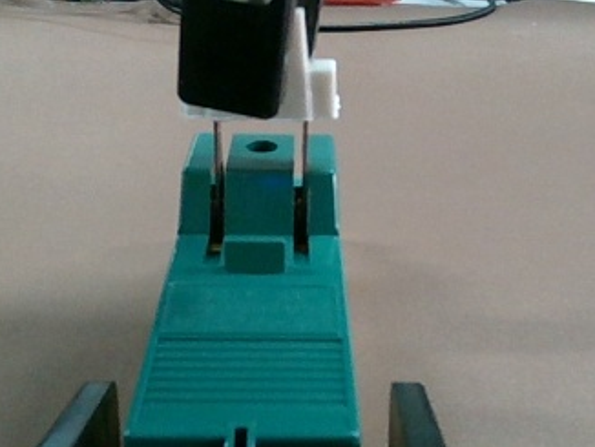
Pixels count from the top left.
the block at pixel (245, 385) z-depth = 14 cm.
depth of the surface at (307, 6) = 17 cm.
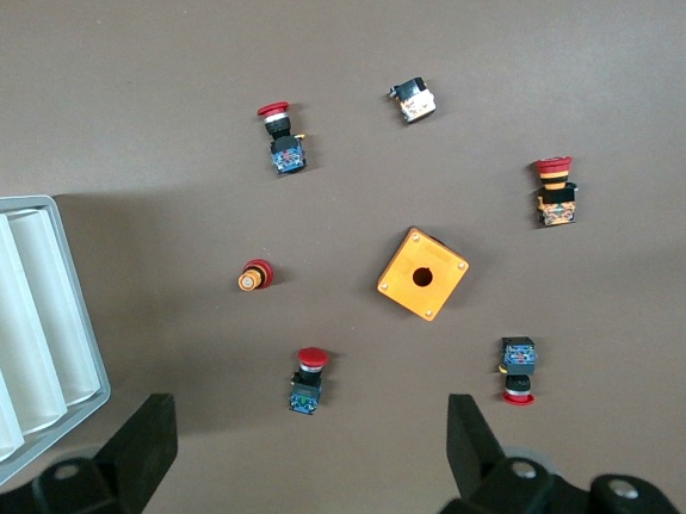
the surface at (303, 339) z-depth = 60 cm.
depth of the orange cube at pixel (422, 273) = 51 cm.
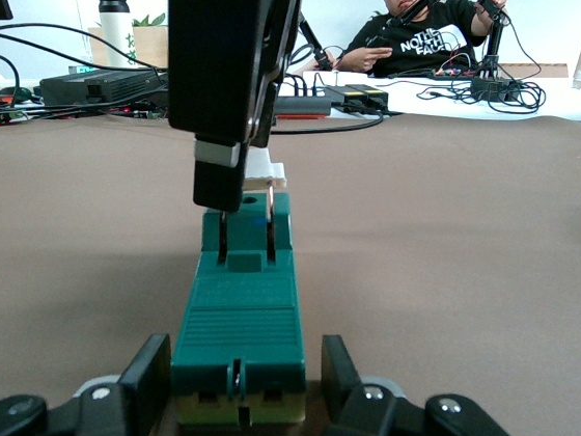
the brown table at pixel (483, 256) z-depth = 25 cm.
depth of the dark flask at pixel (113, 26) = 93 cm.
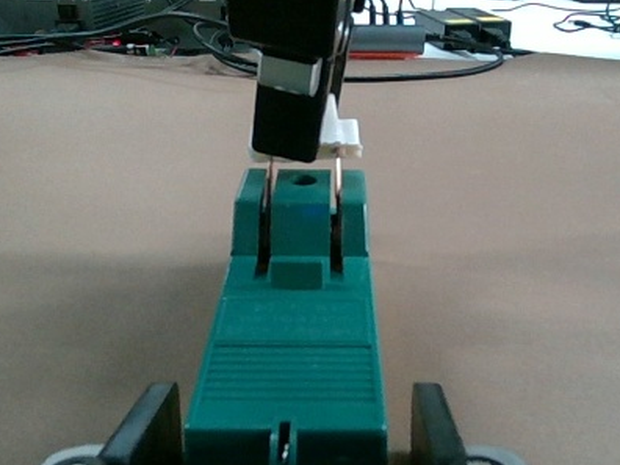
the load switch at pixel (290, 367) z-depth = 14 cm.
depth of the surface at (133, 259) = 25 cm.
